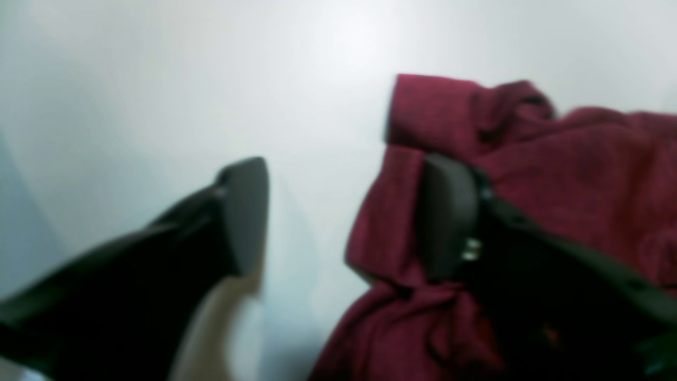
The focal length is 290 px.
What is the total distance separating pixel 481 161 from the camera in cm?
10.1

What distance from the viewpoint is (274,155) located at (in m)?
0.119

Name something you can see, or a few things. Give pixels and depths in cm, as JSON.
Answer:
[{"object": "bare table", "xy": [159, 79], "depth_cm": 11.9}, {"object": "t-shirt", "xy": [582, 169], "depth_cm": 9.8}]

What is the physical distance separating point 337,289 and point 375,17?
113mm

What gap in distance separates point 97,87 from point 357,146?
0.370 feet

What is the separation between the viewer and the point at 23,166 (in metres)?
0.122

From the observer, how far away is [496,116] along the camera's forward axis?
100mm

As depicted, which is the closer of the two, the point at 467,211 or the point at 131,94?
the point at 467,211

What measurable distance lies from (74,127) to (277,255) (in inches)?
4.06

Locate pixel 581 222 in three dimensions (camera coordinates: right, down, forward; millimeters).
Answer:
(83, 10, 99)

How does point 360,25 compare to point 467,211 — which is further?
point 360,25

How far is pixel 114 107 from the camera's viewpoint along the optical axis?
0.120 metres

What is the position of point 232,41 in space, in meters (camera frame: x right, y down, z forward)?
(-0.046, -0.063, 0.118)

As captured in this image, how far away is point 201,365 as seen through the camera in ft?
0.406

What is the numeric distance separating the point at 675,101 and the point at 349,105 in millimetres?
133

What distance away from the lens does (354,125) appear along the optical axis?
0.118 m

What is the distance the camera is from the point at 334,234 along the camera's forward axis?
12.0 cm
